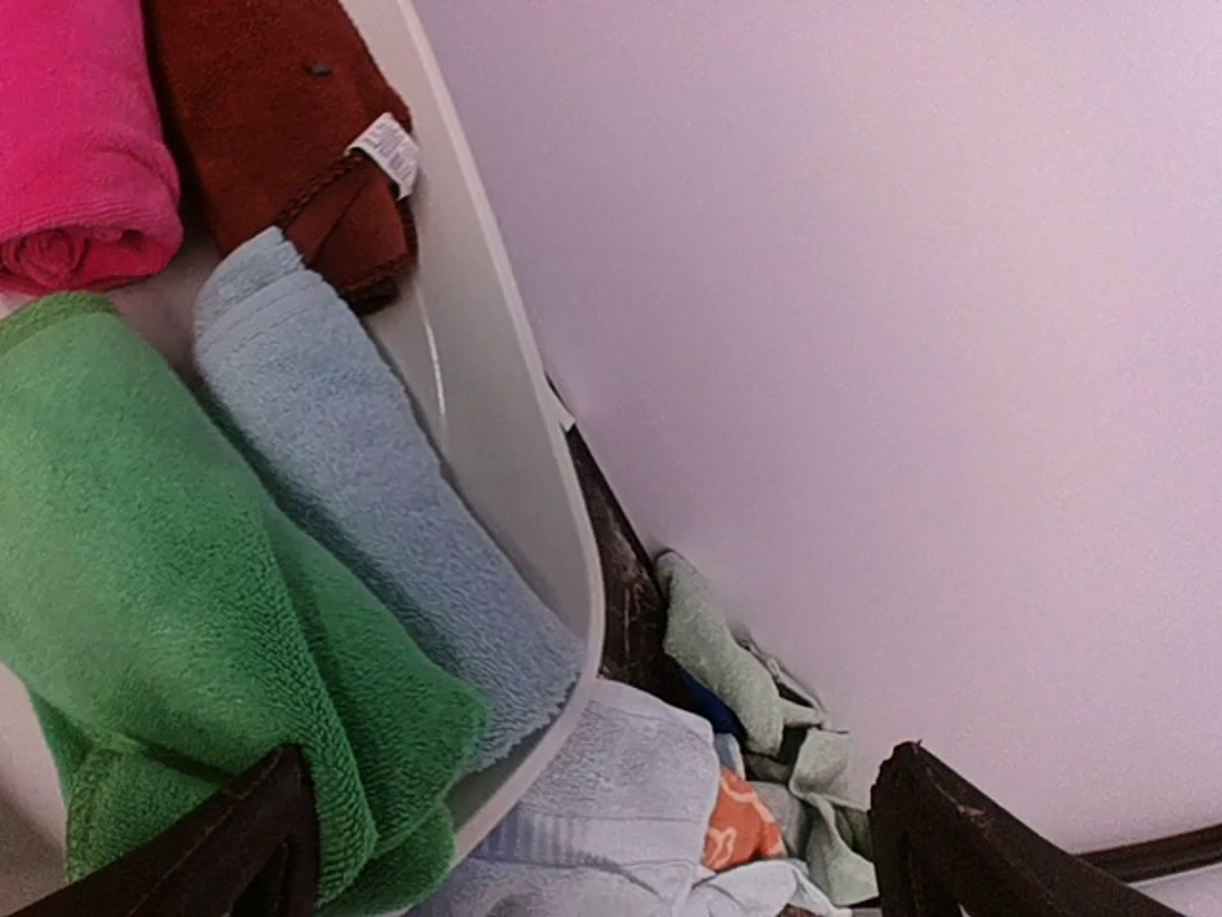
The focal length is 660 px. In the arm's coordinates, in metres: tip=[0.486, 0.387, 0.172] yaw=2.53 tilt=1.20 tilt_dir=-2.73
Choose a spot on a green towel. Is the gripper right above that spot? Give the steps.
Green towel: at (170, 652)
Going straight down, the gripper lands at: (428, 782)
Offset right in the image ≈ -0.052 m
Offset up in the image ≈ 0.016 m
Image right, in the arm's axes = (cos(yaw), sin(yaw)) = (cos(2.53), sin(2.53)) = (-0.819, 0.574)
Image up, in the arm's axes = (-sin(yaw), cos(yaw)) = (-0.574, -0.819)
Move = offset right × image right + offset up × image up = -0.052 × (-0.819, 0.574) + 0.016 × (-0.574, -0.819) = (0.033, -0.043) m
New position = tip + move = (0.486, 0.387) + (0.033, -0.043) = (0.519, 0.344) m
Distance to move = √(0.033² + (-0.043)²) = 0.054 m
Lined up (within 0.02 m)? 0.054 ≥ 0.02, so no
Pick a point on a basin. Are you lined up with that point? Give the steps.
Basin: at (487, 363)
Going straight down, the gripper lands at: (428, 782)
Offset right in the image ≈ 0.048 m
Offset up in the image ≈ 0.145 m
Image right, in the arm's axes = (cos(yaw), sin(yaw)) = (cos(2.53), sin(2.53)) = (-0.819, 0.574)
Image up, in the arm's axes = (-sin(yaw), cos(yaw)) = (-0.574, -0.819)
Move = offset right × image right + offset up × image up = 0.048 × (-0.819, 0.574) + 0.145 × (-0.574, -0.819) = (-0.123, -0.091) m
New position = tip + move = (0.486, 0.387) + (-0.123, -0.091) = (0.363, 0.296) m
Distance to move = √((-0.123)² + (-0.091)²) = 0.153 m
Lined up (within 0.02 m)? 0.153 ≥ 0.02, so no
